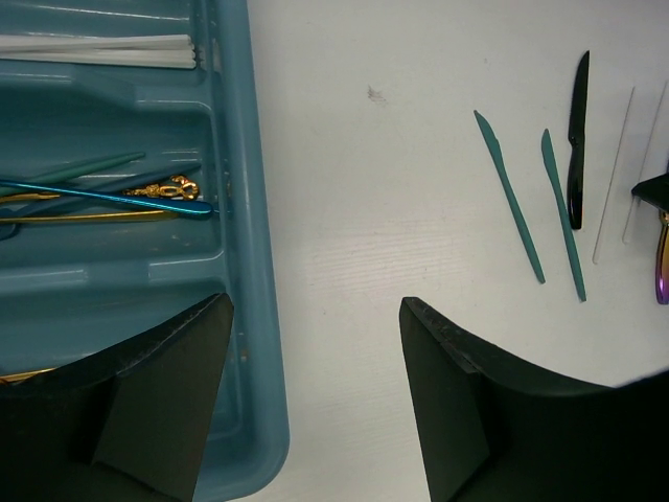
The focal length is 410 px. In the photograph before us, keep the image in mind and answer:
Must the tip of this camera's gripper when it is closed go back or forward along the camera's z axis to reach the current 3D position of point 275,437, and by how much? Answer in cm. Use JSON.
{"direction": "forward", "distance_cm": 8.6}

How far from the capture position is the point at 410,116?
0.393m

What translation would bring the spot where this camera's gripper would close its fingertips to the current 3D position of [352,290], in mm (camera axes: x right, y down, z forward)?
(25, 12, 207)

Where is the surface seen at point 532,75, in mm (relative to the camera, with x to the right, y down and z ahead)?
(221, -199, 442)

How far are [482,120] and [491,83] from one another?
0.046 metres

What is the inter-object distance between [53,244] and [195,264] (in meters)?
0.111

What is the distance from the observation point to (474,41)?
1.395 feet

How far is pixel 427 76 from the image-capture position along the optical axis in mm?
403

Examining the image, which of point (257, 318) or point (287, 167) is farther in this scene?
point (287, 167)

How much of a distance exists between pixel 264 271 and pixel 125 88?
0.153m

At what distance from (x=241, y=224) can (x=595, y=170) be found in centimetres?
41.3

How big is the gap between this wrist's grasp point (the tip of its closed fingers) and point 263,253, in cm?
10.5

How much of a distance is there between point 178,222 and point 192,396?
0.229m

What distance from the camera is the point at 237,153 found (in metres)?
0.250

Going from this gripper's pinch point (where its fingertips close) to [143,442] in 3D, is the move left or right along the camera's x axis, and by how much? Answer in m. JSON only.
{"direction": "left", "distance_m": 0.032}

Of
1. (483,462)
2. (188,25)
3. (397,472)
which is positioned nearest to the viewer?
(483,462)

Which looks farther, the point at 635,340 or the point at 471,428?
the point at 635,340

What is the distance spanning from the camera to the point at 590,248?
438 mm

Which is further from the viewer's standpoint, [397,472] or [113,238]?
[397,472]

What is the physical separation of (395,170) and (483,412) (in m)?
0.331

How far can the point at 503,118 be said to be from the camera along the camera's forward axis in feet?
1.393

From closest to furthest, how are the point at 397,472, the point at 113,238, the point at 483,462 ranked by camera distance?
the point at 483,462, the point at 113,238, the point at 397,472

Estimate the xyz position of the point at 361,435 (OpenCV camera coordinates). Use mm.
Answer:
(26, 151, 344)

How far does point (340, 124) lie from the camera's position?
1.216 ft

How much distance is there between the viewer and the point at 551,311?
41.4 centimetres

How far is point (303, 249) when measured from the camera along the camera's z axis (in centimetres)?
34.8

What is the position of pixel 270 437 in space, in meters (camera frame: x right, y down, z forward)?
(-0.035, 0.104, 0.235)
